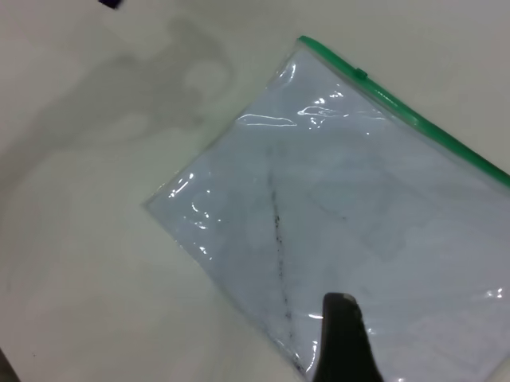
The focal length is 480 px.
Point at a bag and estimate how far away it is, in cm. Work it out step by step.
Pixel: (335, 207)
Endpoints: (236, 117), (498, 361)
Span in pixels = sqrt((498 - 236)^2 + (361 - 117)^2) = 358 px
Physical span ≈ 29.8 cm
Depth = focal length * physical span / span in pixels = 480 * 29.8 / 358 = 40.0 cm
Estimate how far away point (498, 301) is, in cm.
34.9
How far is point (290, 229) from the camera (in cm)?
41.2
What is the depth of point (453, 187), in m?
0.393
